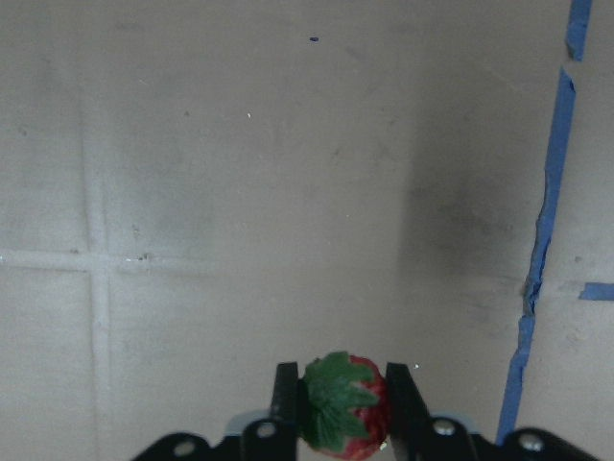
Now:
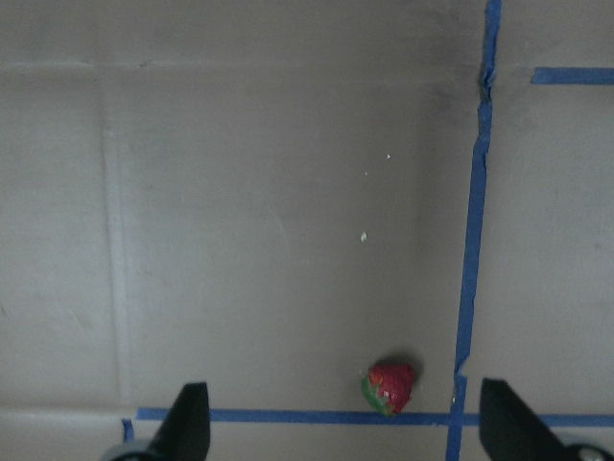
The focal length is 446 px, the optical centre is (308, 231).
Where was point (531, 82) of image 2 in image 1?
[580, 297]
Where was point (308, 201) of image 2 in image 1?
hidden
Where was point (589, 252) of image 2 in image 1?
out of view
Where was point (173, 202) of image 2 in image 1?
[170, 401]
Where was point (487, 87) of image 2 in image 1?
[532, 301]
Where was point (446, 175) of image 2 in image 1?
[478, 387]
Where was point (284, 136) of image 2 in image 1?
[301, 341]
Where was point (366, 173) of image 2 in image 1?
hidden
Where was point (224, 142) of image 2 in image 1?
[232, 343]
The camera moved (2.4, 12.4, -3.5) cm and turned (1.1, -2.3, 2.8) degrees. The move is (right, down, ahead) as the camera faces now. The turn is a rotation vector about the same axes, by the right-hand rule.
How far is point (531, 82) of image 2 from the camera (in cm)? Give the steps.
Same point in image 1: (580, 297)
Lens distortion: small
Corrected for the turn = (580, 297) rotated by (-1.1, 2.3, -2.8) degrees = (609, 293)
Parallax in y = 293 - 82 = 211 px
Pixels from centre = 293 - 231 = 62 px
Depth = (focal length · move down - pixels from centre · move ahead) / parallax = (446 · 12.4 - 62 · (-3.5)) / 211 = (5530.4 - (-217)) / 211 = 5747.4 / 211 = 27.2 cm
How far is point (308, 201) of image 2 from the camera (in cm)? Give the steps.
Same point in image 1: hidden, so can't triangulate
Estimated depth ≈ 28.8 cm
